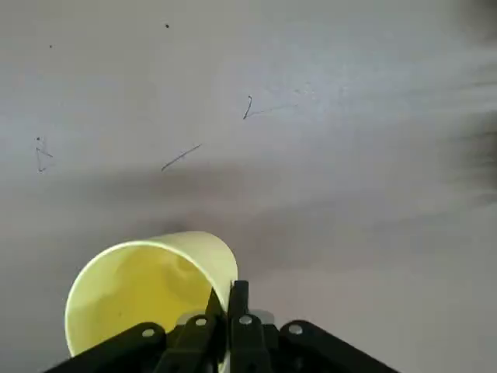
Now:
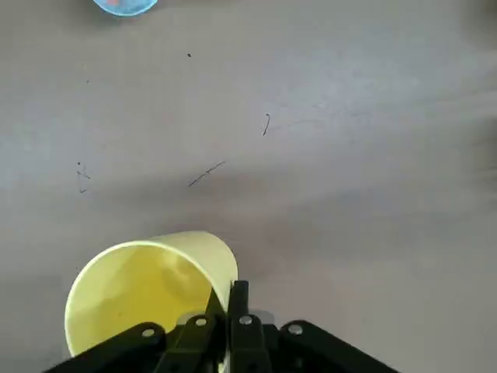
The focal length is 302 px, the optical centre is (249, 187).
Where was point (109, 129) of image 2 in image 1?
[75, 103]
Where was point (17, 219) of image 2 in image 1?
out of view
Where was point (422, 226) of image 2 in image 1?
[402, 223]
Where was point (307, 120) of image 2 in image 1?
[290, 106]
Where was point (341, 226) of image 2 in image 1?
[321, 219]
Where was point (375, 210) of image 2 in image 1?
[356, 205]
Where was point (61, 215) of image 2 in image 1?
[17, 196]
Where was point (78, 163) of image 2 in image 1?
[38, 139]
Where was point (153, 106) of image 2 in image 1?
[125, 81]
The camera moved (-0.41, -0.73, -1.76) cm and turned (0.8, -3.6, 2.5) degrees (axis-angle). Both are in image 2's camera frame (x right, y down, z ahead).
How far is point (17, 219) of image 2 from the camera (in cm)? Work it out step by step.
Match in image 1: out of view, so can't triangulate
Depth ~ 31.7 cm
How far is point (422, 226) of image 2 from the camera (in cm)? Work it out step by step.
Match in image 1: (402, 223)
Lens distortion: small
Without the rotation = (402, 223) rotated by (-0.8, 3.6, -2.5) degrees = (429, 221)
Shift in x = 429 - 422 = 7 px, too small to triangulate
Depth ~ 29.1 cm
